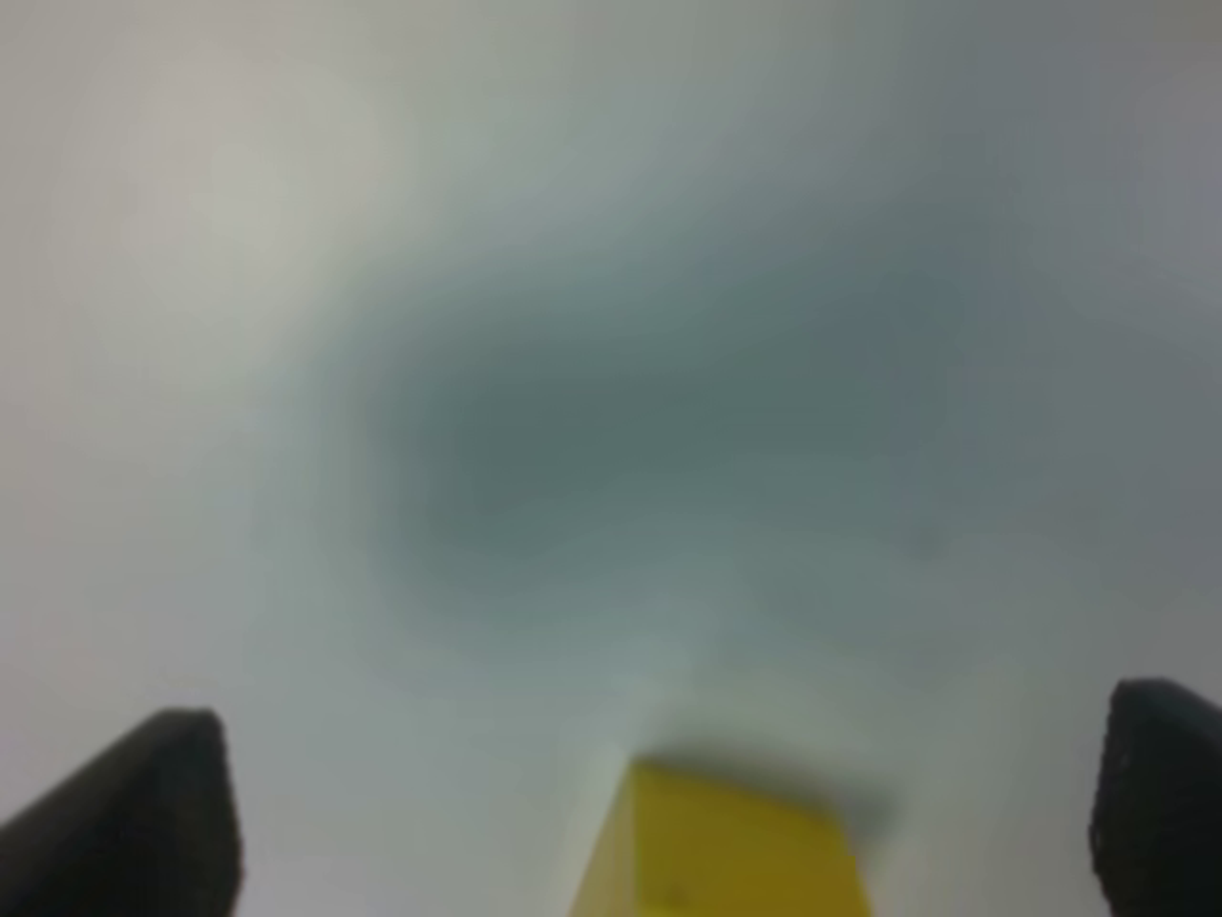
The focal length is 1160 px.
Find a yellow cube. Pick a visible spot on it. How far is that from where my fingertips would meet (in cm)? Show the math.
Where the fingertips would meet: pixel (639, 749), depth ≈ 12.0 cm
Yellow cube: pixel (726, 851), depth ≈ 19.8 cm
Ahead = object depth - fingertip depth = 19.8 - 12.0 = 7.8 cm
Right of the fingertips ≈ 1.6 cm
Down from the fingertips ≈ 3.6 cm
Straight-line distance = √(ahead² + right² + down²) = √(7.8² + 1.6² + 3.6²) = 8.7 cm
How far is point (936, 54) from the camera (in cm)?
16.5
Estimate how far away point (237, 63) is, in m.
0.160
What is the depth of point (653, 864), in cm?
19.2
